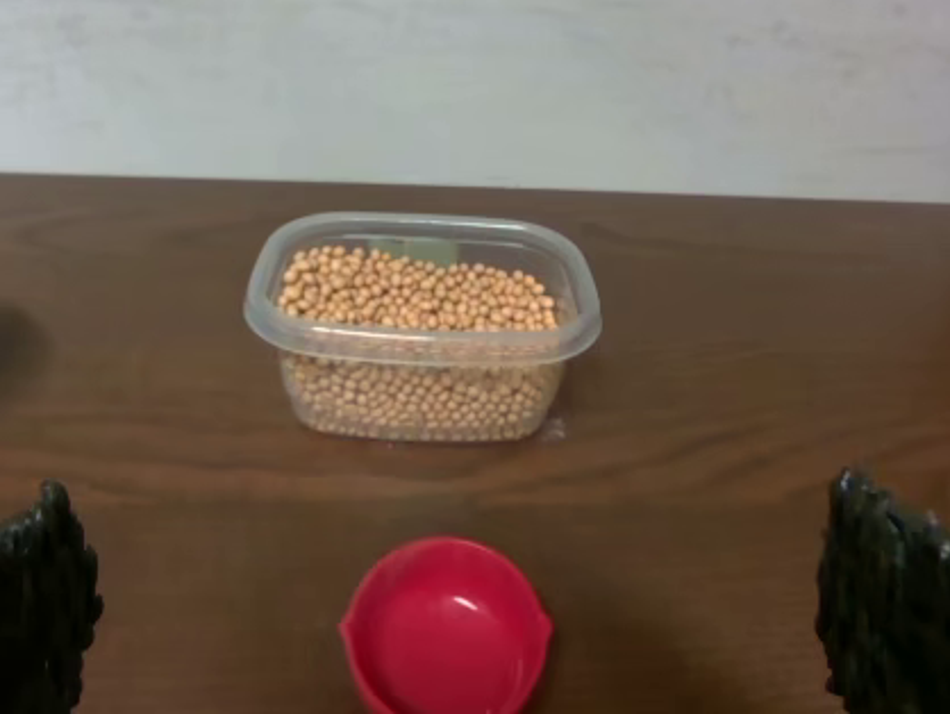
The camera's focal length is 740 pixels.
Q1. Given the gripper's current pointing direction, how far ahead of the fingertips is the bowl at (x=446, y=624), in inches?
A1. 4.4

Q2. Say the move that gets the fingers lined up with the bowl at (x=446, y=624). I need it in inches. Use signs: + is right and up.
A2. (0.0, -5.3)

